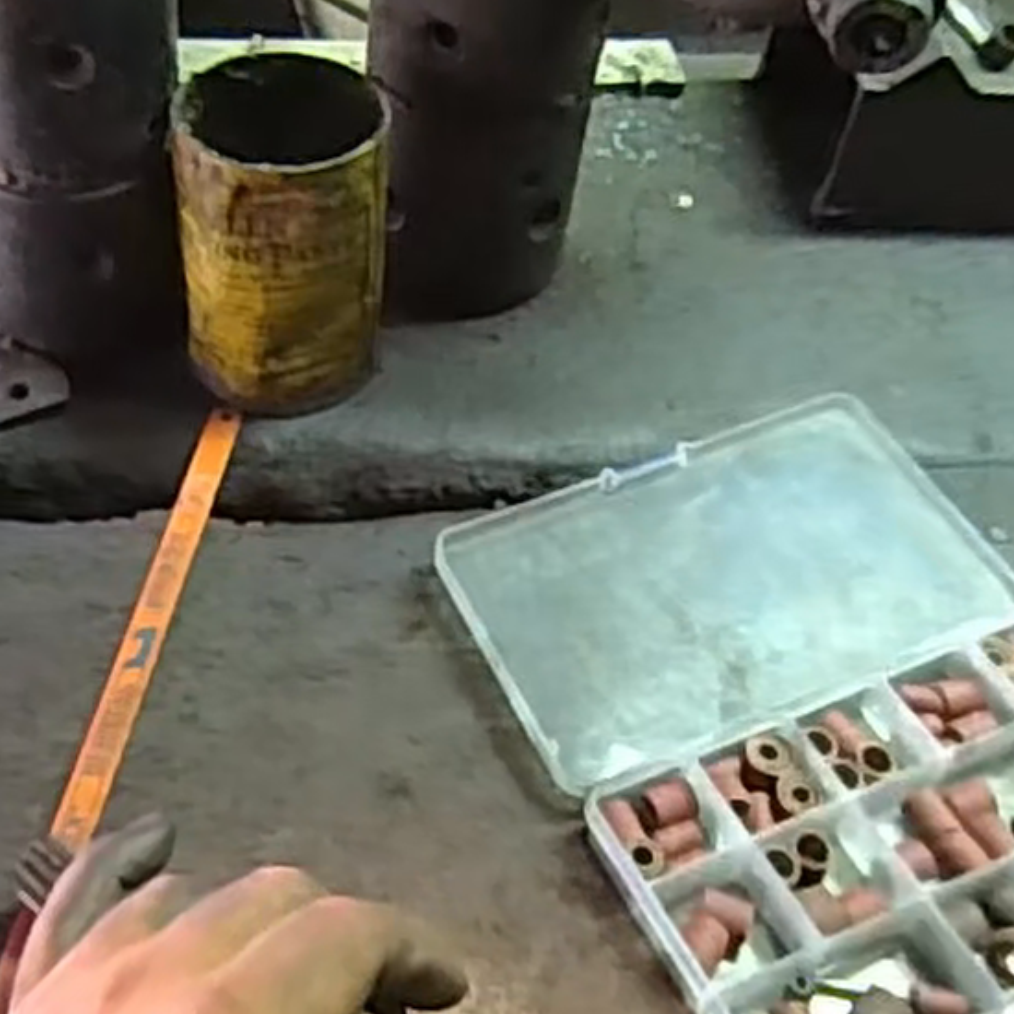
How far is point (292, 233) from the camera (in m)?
0.476
